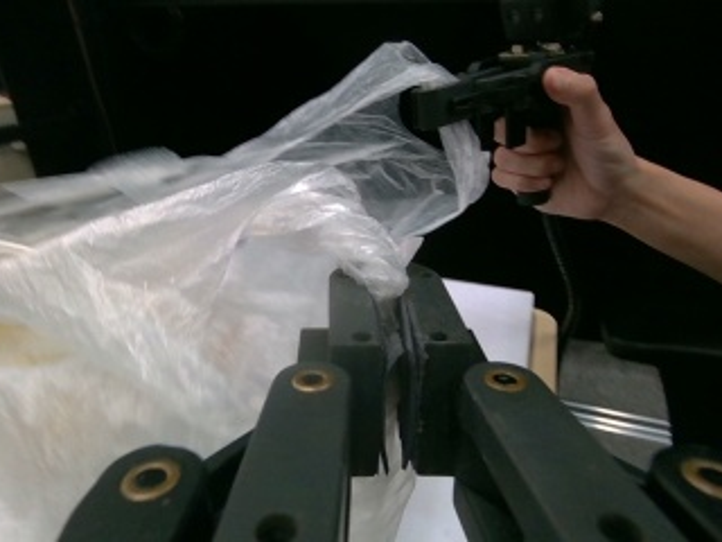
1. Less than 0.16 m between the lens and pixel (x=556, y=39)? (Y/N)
N
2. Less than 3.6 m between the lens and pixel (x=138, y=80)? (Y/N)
Y
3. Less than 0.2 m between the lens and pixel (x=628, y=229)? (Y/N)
N
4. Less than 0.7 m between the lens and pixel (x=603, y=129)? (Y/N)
Y
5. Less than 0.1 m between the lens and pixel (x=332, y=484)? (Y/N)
Y
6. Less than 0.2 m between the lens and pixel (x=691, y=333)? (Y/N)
N
